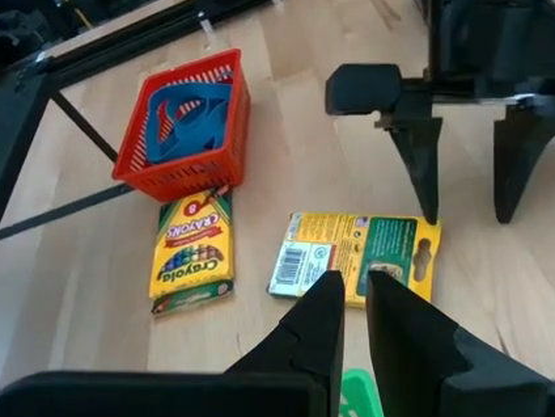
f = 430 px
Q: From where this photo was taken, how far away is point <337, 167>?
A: 13.8 inches.
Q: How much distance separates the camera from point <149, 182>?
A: 14.5 inches.
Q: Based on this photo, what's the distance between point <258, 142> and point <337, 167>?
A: 3.5 inches.
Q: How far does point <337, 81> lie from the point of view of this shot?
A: 10.3 inches.
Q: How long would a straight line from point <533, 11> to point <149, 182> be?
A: 11.7 inches.
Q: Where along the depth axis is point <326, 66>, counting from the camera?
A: 17.2 inches.
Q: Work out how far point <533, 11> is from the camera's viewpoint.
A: 8.0 inches.
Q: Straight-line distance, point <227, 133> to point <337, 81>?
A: 4.8 inches.
